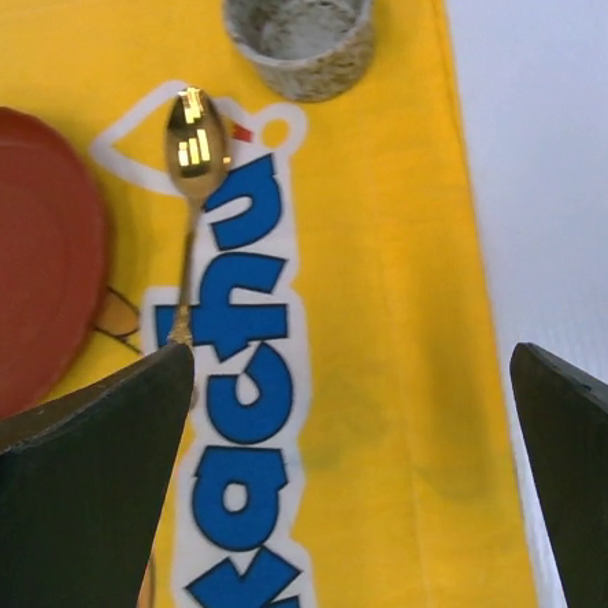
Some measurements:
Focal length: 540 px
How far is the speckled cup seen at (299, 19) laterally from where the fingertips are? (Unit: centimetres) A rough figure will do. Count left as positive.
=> 3
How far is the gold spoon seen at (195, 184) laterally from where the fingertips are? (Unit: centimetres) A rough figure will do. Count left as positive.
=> 8
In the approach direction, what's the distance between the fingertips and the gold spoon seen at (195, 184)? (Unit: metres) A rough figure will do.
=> 0.13
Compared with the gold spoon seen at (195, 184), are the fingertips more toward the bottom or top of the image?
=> bottom
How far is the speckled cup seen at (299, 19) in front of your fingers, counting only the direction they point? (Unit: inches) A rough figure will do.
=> 8
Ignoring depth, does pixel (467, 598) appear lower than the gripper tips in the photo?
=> yes
